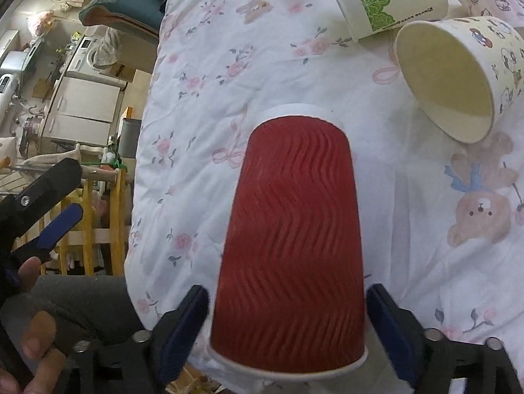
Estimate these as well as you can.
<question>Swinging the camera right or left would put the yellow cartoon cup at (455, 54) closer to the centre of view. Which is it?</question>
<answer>Right.</answer>
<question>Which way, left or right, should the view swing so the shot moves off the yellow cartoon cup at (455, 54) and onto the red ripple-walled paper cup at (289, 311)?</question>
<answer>Left.</answer>
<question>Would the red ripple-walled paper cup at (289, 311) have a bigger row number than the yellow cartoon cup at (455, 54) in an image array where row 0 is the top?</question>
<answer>Yes.</answer>
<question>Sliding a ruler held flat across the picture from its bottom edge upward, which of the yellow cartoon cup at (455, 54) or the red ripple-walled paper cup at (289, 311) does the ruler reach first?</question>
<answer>The red ripple-walled paper cup.</answer>
